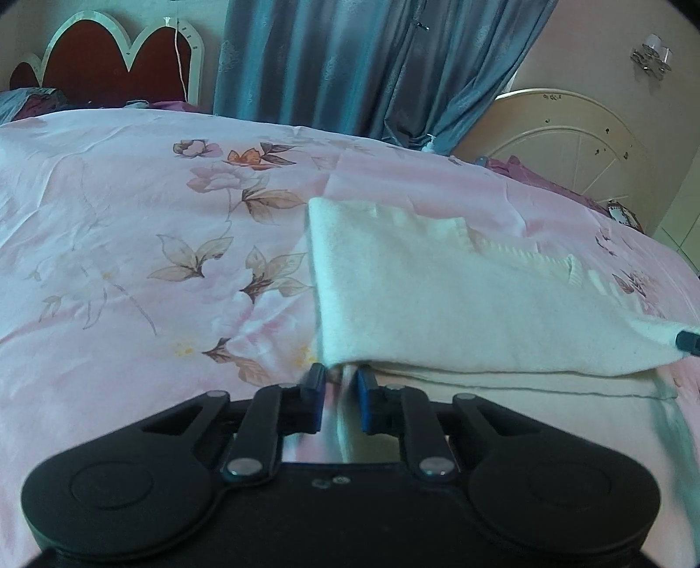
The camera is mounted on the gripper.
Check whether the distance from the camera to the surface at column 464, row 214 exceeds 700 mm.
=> no
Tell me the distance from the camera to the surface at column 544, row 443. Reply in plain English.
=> The surface at column 544, row 443 sits about 61 mm away.
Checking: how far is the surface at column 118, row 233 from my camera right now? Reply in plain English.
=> It's roughly 186 mm from the lens.
